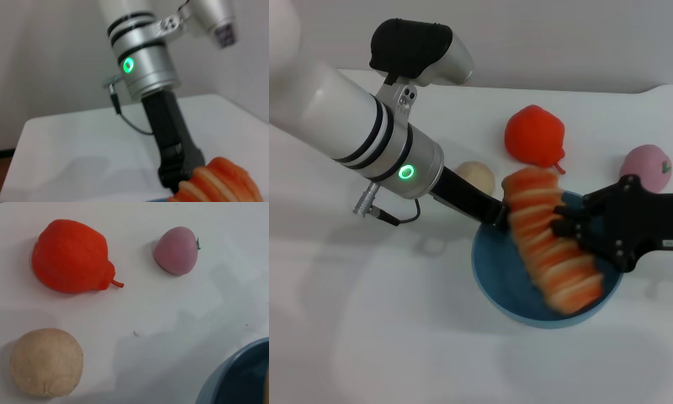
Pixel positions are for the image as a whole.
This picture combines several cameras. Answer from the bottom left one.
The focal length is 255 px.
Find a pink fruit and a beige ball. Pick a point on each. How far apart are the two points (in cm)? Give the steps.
Pink fruit: at (176, 250), depth ≈ 32.2 cm
Beige ball: at (46, 362), depth ≈ 20.2 cm
Offset in the image plane ≈ 16.7 cm
Depth offset = 32.2 - 20.2 = 12.0 cm
Total distance = sqrt(offset in the image plane^2 + depth offset^2) = sqrt(16.7^2 + 12.0^2) = 20.6 cm
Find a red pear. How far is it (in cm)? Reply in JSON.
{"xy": [72, 257], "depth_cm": 24.1}
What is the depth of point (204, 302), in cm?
35.8
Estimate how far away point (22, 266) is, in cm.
27.9
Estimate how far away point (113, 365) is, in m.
0.27
